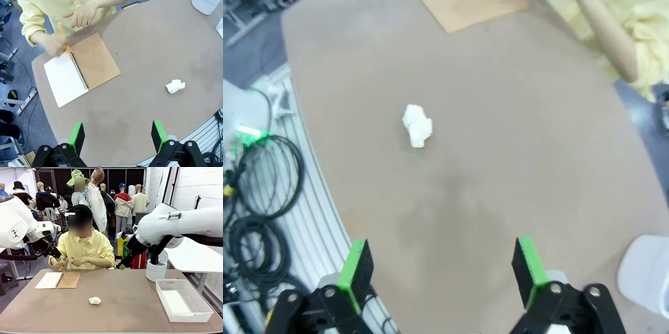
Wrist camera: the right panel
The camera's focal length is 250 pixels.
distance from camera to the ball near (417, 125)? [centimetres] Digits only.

40.8

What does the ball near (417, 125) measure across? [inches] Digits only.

1.7

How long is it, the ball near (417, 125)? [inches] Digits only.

2.7

